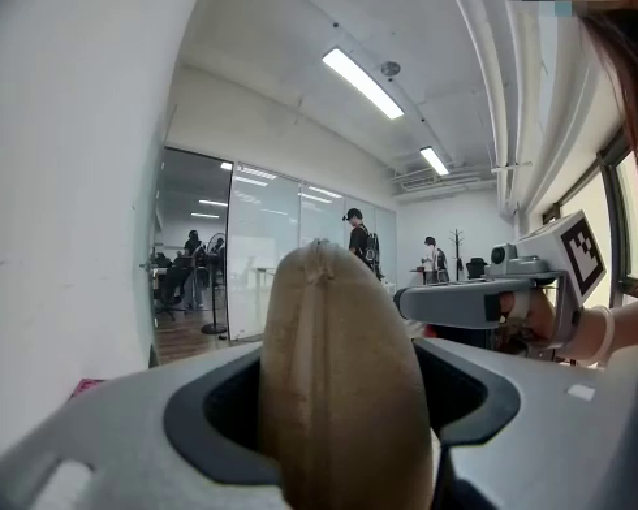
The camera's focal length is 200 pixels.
> Distance of the spot at pixel column 268, row 225 relative to the tan case seen at column 341, row 411? Tell me briefly.
Around 310 cm, point to point.
> Checking: how far is the tan case seen at column 341, row 411 from my camera right now? Answer in a sentence.
The tan case seen at column 341, row 411 sits about 7 cm away.
> Estimate depth: the spot at pixel column 268, row 225. Answer in a sentence.
The depth is 303 cm.
> I want to know how far the spot at pixel column 268, row 240 is from the camera. Tell me briefly.
Depth: 304 cm.
> Depth to the spot at pixel column 352, row 187, please. Tell me briefly.
Close to 400 cm.
> the depth at the spot at pixel column 352, row 106? Answer in a sentence.
It's roughly 264 cm from the lens.
> Tell me how far into the scene the spot at pixel column 324, row 340 sits, measured from the camera. Tell me briefly.
Looks like 8 cm.
